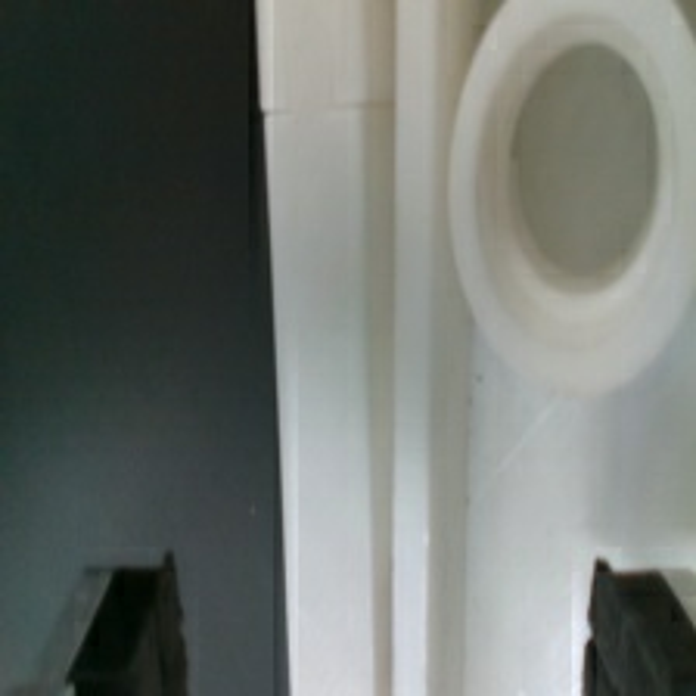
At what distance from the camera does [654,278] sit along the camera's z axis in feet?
0.214

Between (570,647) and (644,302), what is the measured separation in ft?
0.176

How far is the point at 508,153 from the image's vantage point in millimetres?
86

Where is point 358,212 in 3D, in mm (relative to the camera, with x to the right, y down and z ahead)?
(1, -13, 84)

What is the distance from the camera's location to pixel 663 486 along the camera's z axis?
0.090 meters

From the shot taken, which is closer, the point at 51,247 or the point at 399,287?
the point at 399,287

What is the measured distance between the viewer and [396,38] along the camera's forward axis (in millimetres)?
77

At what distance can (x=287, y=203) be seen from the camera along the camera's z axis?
90 millimetres

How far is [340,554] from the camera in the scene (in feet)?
0.314

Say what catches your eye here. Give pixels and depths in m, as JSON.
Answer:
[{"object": "round corner socket", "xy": [576, 172], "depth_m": 0.089}]

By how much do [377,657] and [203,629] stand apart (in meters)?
0.092

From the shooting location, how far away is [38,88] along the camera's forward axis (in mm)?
171

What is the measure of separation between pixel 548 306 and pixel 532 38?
23 millimetres

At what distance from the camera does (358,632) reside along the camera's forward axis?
96 millimetres

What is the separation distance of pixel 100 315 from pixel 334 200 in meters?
0.120

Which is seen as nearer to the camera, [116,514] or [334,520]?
[334,520]

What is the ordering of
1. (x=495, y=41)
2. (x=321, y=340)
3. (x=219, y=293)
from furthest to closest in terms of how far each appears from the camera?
1. (x=219, y=293)
2. (x=321, y=340)
3. (x=495, y=41)

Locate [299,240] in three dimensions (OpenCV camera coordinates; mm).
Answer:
(-10, -10, 90)
